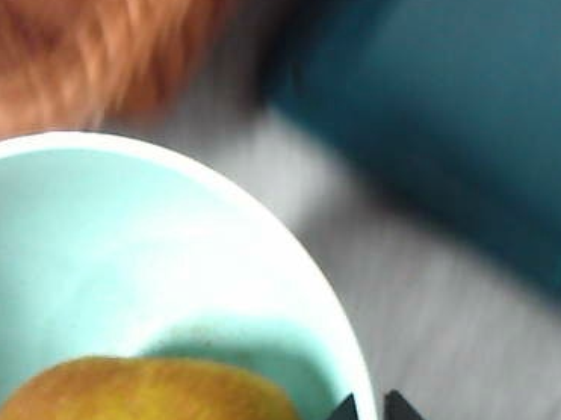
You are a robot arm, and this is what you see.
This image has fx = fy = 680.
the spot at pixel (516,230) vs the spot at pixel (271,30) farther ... the spot at pixel (271,30)
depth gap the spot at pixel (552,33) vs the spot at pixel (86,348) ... 1.6 inches
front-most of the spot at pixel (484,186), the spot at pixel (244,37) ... the spot at pixel (484,186)
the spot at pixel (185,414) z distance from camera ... 5.2 inches
